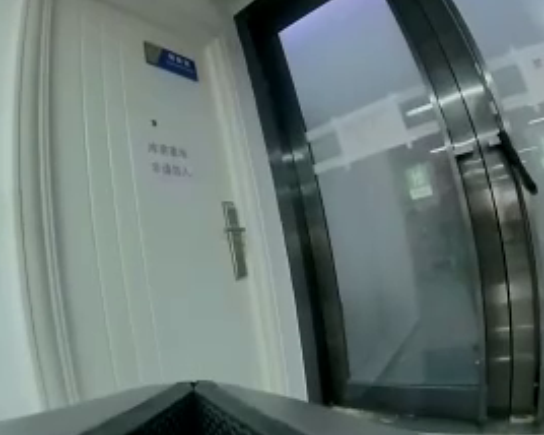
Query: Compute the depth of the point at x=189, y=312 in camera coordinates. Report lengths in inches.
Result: 40.1 in.
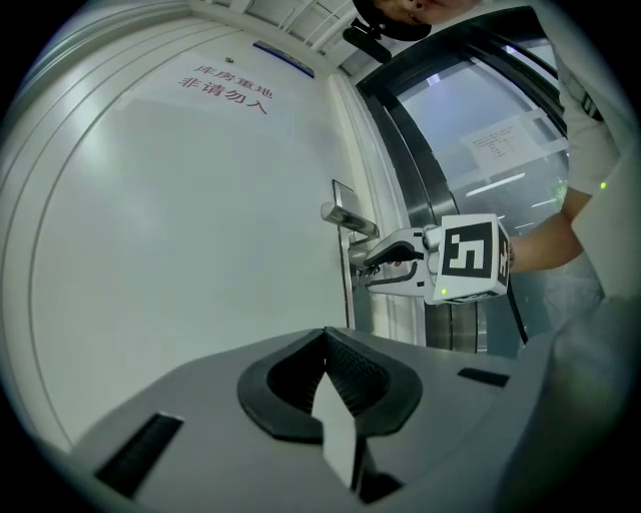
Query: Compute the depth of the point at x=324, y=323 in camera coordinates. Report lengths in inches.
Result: 8.6 in.
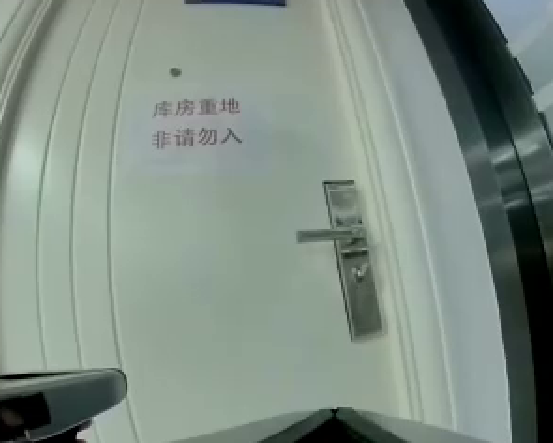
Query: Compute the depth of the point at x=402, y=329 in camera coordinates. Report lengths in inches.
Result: 19.4 in.
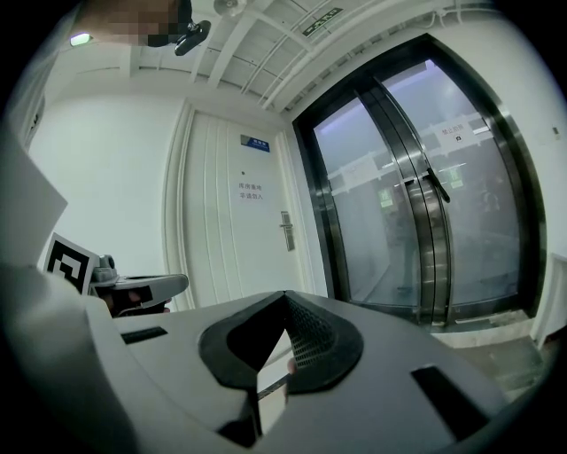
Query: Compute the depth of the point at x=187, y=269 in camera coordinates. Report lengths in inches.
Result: 23.8 in.
